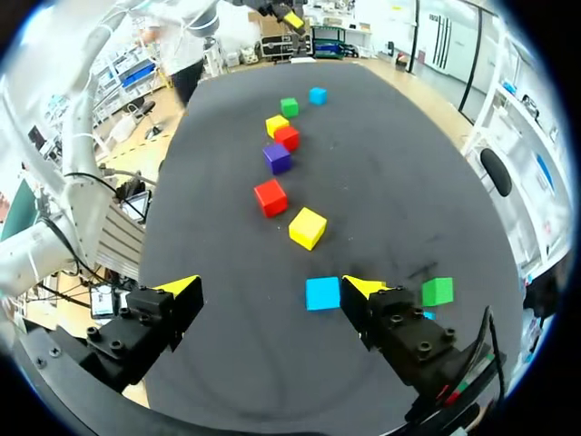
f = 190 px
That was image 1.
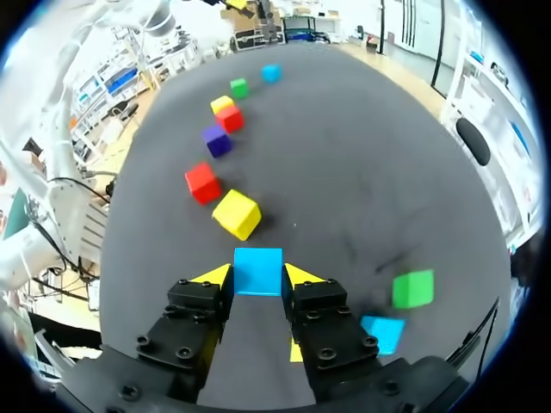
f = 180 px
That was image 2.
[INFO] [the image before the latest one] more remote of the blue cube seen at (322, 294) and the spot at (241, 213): The spot at (241, 213).
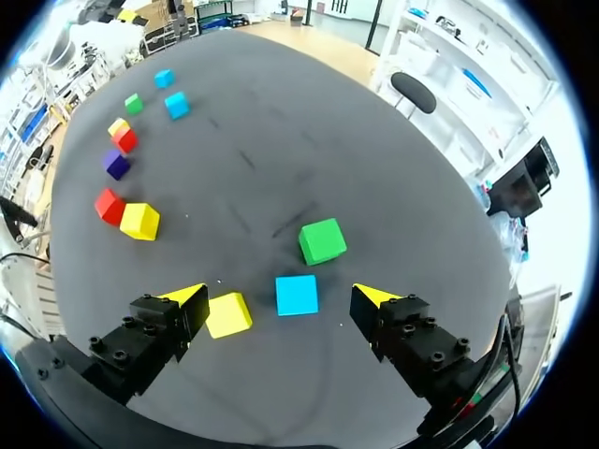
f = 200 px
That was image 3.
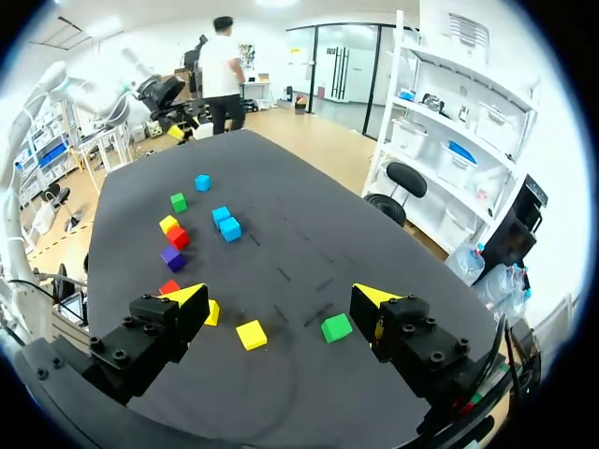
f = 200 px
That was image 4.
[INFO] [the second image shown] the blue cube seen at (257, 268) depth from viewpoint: 0.104m.
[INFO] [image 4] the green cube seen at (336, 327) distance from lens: 0.225m.
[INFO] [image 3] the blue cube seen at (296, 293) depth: 0.138m.
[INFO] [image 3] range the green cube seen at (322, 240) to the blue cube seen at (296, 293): 0.047m.
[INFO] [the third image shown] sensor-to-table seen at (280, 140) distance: 0.233m.
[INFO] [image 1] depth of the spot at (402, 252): 0.201m.
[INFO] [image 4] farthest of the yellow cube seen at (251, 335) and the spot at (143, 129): The spot at (143, 129).
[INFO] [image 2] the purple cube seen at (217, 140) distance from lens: 0.220m.
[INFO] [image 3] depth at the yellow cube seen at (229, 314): 0.130m.
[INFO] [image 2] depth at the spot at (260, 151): 0.232m.
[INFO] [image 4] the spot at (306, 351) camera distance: 0.225m.
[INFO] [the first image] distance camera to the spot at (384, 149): 0.297m.
